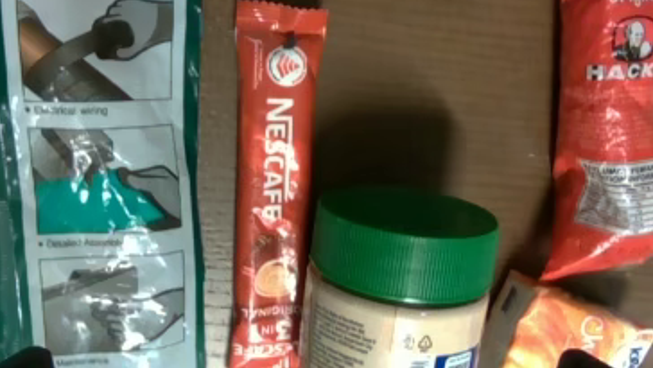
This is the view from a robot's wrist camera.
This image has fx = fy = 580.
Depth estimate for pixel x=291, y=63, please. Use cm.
21.0 centimetres
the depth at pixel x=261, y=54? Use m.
0.208 metres
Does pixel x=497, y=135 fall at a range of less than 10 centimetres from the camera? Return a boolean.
False
